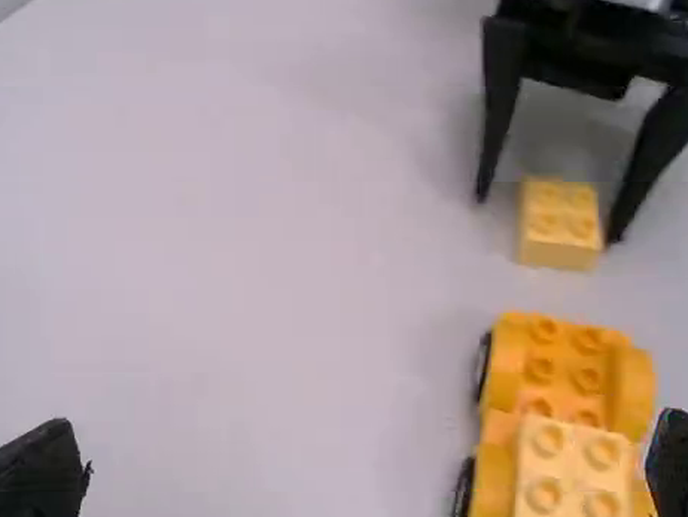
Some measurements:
* **the block near 562,230 - width:** 3.4 cm
* **measured depth of the block near 562,230:** 25.1 cm
